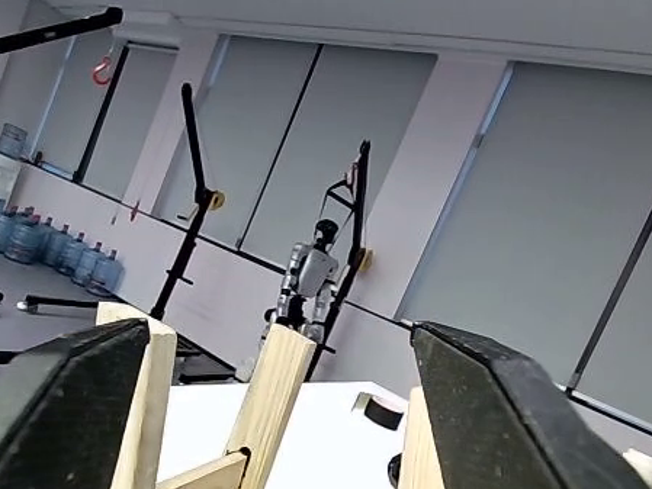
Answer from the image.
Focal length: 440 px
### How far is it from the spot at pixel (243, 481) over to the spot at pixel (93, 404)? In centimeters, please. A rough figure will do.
roughly 18 cm

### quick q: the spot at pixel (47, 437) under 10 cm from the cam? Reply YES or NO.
YES

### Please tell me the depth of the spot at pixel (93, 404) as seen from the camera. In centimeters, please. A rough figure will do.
roughly 7 cm

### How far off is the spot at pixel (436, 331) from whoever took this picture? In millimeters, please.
roughly 91 mm

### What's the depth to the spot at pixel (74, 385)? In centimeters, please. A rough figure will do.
roughly 6 cm

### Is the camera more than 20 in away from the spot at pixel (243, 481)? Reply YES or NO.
NO

